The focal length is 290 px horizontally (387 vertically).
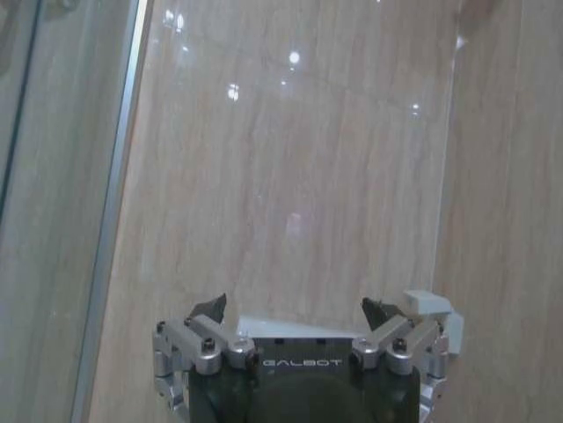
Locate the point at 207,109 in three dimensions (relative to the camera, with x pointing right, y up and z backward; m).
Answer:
(-0.214, 0.224, -0.805)

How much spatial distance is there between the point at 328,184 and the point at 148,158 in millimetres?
505

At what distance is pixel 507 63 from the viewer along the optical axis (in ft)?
2.720

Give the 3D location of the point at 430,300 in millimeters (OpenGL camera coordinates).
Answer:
(446, -194, -849)

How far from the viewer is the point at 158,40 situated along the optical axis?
31.33 inches

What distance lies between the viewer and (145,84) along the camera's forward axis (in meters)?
0.777

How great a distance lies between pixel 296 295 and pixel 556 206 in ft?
2.065

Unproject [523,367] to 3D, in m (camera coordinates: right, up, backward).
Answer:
(0.562, -0.265, -0.651)

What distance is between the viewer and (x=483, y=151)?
0.864 metres

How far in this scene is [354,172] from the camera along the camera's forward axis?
2.843 feet

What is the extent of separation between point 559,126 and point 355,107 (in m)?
0.492

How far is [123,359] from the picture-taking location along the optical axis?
0.694 metres

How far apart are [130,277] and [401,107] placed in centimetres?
88.5

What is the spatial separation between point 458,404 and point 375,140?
626mm

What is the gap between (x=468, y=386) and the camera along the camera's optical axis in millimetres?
782

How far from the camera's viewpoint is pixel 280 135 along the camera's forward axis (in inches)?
32.91

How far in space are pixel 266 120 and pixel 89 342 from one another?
24.54 inches

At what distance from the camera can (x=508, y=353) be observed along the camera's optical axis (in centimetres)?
68.9
